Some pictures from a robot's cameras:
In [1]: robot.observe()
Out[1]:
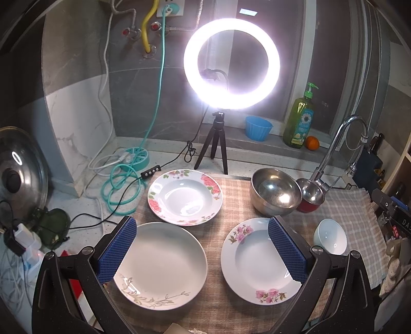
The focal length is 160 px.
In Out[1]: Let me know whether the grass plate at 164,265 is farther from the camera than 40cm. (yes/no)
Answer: No.
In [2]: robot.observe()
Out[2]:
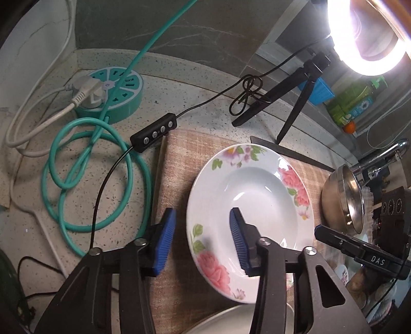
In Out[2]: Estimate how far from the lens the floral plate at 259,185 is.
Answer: 19.1cm.
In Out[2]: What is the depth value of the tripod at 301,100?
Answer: 20.6cm.
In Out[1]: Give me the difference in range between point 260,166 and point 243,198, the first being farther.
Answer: 17.8cm.
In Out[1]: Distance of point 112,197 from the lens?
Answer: 40.5cm.
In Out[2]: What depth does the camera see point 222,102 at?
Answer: 29.3cm.
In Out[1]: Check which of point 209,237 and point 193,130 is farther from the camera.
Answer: Point 193,130.
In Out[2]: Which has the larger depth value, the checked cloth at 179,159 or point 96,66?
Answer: Point 96,66.
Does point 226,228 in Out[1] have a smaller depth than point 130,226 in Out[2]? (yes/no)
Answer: No.
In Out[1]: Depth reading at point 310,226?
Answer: 34.4cm.
